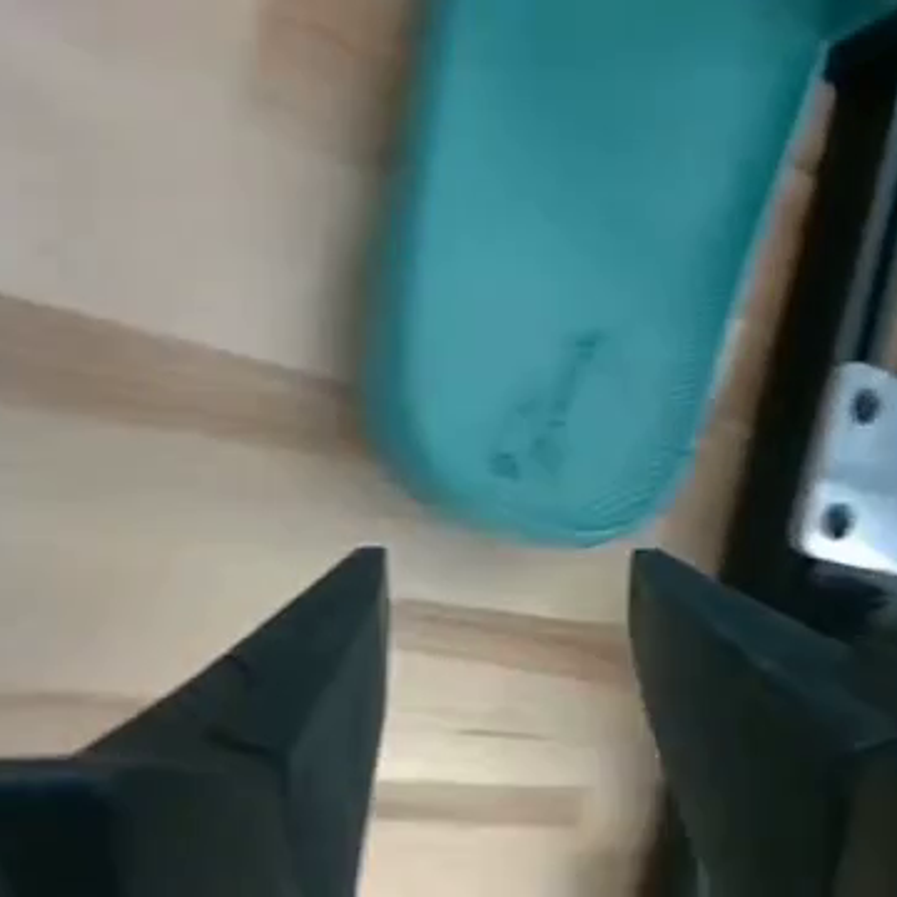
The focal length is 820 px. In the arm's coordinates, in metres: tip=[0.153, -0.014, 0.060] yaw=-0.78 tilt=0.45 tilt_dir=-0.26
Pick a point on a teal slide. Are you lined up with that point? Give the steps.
Teal slide: pixel (609, 108)
Where the gripper would land: (370, 487)
Gap right in the picture ≈ 0.057 m
Gap up in the picture ≈ 0.085 m
Picture right, in the arm's axes = (cos(yaw), sin(yaw)) = (cos(-0.78), sin(-0.78)) = (0.711, -0.703)
Picture up, in the arm's axes = (-sin(yaw), cos(yaw)) = (0.703, 0.711)
Move = gap right * picture right + gap up * picture up = 0.057 * (0.711, -0.703) + 0.085 * (0.703, 0.711) = (0.100, 0.020) m
Target = tip + move = (0.153, -0.014) + (0.100, 0.020) = (0.253, 0.006) m
Distance to move = sqrt(0.100^2 + 0.020^2) = 0.102 m
Lined up (within 0.02 m)? 0.102 >= 0.02, so no
